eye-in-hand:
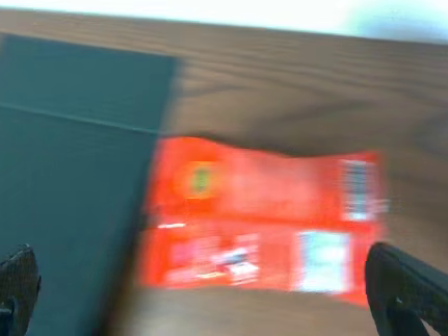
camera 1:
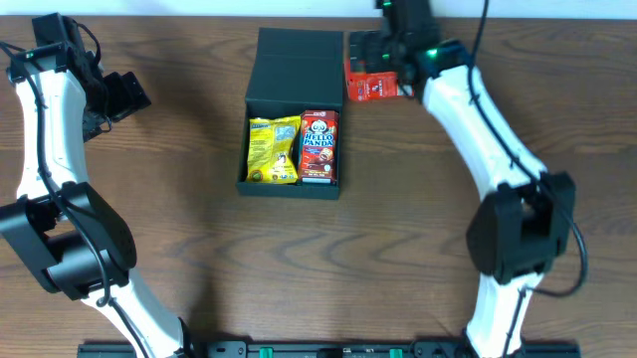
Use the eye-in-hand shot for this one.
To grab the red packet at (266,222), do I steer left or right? right
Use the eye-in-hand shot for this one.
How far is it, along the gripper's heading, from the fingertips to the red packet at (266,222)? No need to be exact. 12 centimeters
